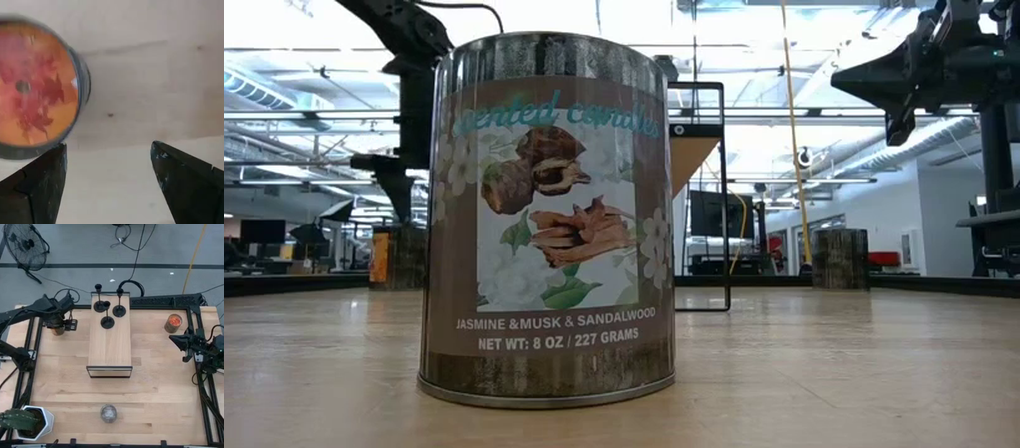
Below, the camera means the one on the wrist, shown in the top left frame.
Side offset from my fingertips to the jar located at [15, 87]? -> Left 5.3 cm
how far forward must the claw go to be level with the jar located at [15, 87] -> 1.9 cm
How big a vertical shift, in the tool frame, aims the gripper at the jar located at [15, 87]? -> Up 3.0 cm
